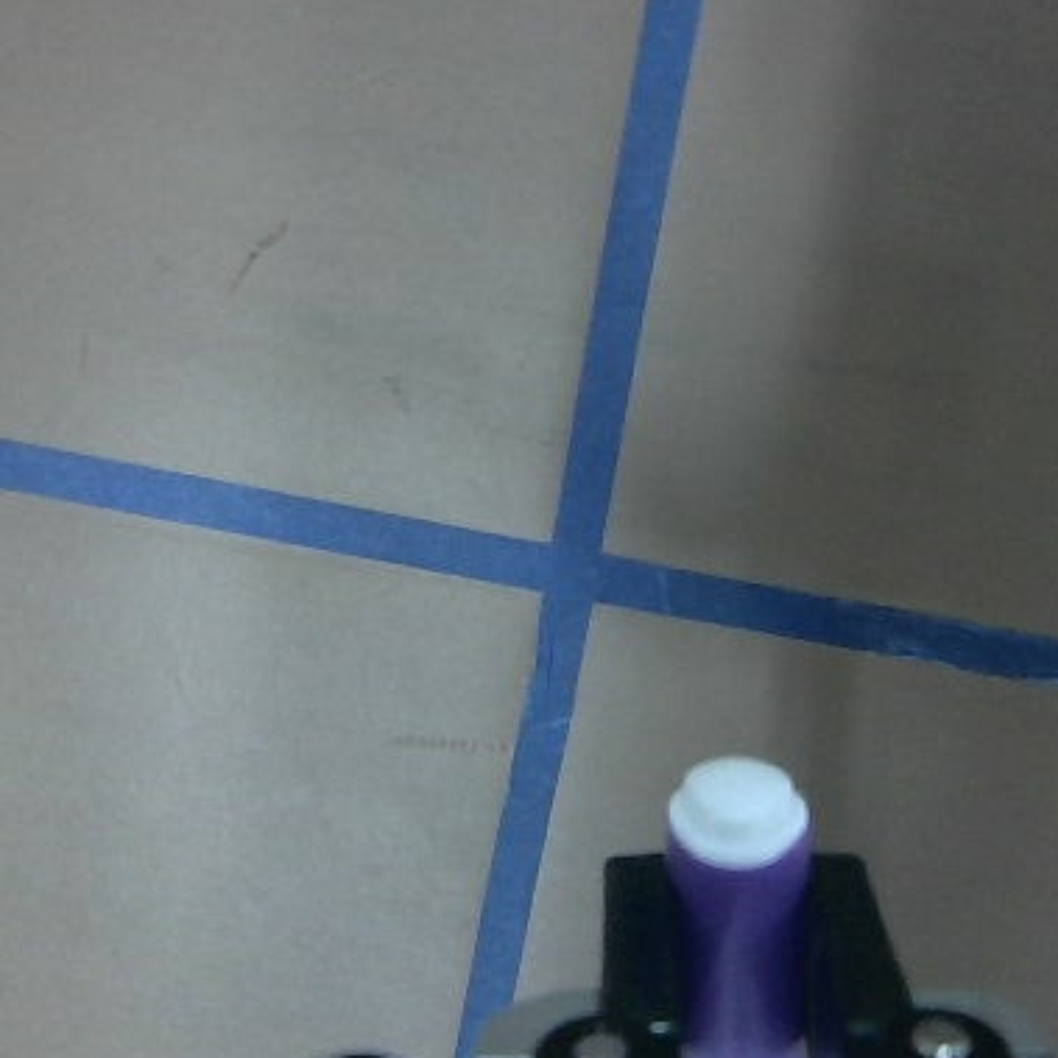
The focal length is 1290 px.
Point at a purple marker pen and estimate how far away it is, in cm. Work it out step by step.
Pixel: (741, 822)
Opposite edges: (682, 946), (802, 946)
Size in the image = 802 − 682 = 120 px
Physical size ≈ 1.3 cm
Distance = focal length × physical size ÷ size in the image = 1290 × 1.3 ÷ 120 = 14.0 cm
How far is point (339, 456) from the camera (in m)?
0.254
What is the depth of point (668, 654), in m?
0.260
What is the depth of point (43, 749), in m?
0.265
